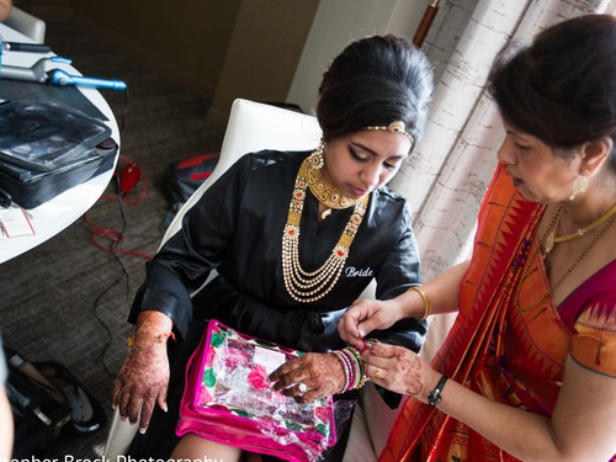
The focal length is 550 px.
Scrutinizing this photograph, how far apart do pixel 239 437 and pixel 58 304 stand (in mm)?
1303

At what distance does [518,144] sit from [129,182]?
90.2 inches

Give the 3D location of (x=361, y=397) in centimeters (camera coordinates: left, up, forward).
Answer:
(-15, -46, 153)

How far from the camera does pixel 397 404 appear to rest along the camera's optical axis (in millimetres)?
1316

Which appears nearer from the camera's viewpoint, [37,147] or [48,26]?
[37,147]

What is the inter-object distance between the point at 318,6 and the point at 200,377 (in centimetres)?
263

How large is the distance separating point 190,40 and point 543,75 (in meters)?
3.79

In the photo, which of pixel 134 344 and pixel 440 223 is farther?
pixel 440 223

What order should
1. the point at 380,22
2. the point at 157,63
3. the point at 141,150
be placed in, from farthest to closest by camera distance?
the point at 157,63 > the point at 141,150 > the point at 380,22

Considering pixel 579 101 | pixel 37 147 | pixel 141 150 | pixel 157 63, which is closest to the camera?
pixel 579 101

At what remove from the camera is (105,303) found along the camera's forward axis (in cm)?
221

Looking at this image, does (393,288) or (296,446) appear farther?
(393,288)

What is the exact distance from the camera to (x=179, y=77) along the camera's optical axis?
4.35 metres

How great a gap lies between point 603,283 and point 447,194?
104cm

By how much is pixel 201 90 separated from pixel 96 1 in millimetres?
1196

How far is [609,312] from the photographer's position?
36.1 inches

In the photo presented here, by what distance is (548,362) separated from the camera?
109 centimetres

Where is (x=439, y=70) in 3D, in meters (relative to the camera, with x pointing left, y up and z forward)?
(-0.51, 0.62, 2.14)

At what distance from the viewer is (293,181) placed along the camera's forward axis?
137 cm

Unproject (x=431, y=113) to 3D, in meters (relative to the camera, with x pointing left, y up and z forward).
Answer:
(-0.43, 0.41, 1.92)

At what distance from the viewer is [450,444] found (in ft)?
4.04

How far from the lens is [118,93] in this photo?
3909mm

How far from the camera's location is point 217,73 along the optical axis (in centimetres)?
424
